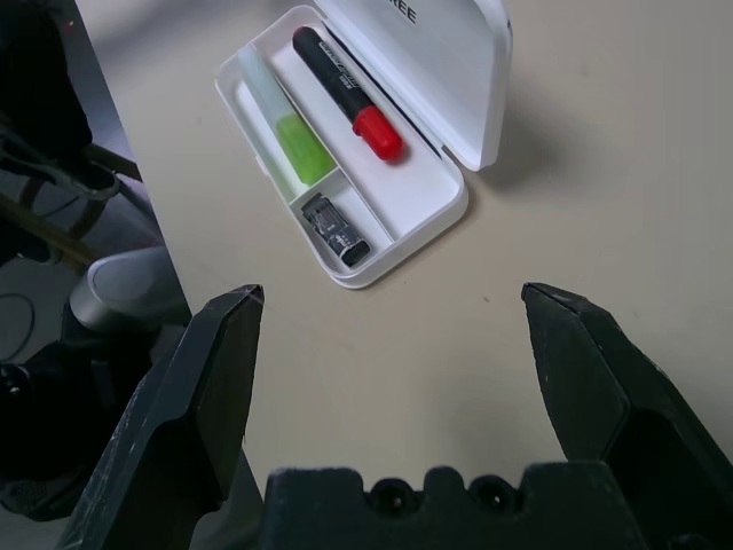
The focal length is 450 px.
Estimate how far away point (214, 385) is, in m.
0.087
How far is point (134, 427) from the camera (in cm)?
7.5
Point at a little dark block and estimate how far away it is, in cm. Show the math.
Location: (335, 230)
Edge pixels: (323, 241), (347, 220)
Apparent size = sqrt((347 - 323)^2 + (241 - 220)^2) = 32 px
Real size: about 1.7 cm
Depth = focal length * real size / apparent size = 450 * 1.7 / 32 = 23.9 cm
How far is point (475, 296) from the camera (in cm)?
21.3
